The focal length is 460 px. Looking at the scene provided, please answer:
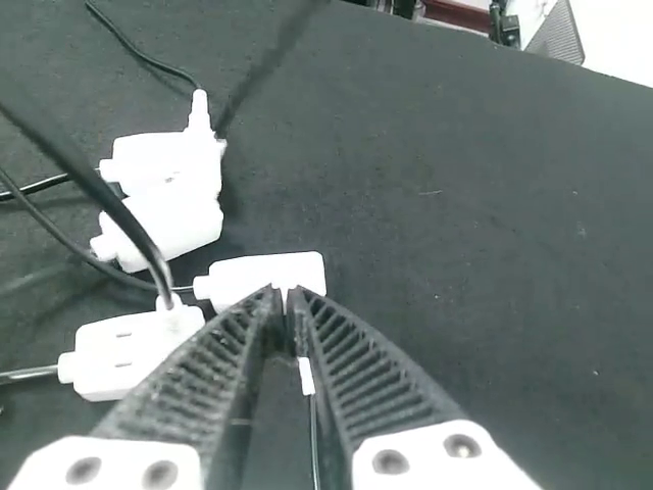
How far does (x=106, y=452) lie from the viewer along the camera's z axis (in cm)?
7.4

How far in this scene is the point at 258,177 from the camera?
25.4 cm

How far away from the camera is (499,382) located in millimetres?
212

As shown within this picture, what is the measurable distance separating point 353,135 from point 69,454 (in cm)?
23.6

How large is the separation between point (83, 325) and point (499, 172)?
238 millimetres

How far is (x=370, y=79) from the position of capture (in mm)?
309

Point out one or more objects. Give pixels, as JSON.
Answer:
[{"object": "white outlet socket block", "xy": [267, 278]}]

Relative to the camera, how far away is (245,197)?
24.6cm

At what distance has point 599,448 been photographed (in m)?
0.202

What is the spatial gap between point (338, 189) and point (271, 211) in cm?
4.0

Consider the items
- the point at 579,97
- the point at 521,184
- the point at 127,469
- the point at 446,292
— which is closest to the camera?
the point at 127,469

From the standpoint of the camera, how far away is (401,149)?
280mm

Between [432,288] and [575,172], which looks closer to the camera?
[432,288]

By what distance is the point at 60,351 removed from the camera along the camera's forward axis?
0.192 metres

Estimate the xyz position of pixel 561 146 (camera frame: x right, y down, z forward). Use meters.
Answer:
(0.156, -0.059, 0.301)

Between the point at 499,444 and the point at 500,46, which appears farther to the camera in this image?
the point at 500,46

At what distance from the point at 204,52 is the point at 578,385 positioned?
0.928ft

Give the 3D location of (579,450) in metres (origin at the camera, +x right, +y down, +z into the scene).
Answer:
(0.112, 0.092, 0.201)
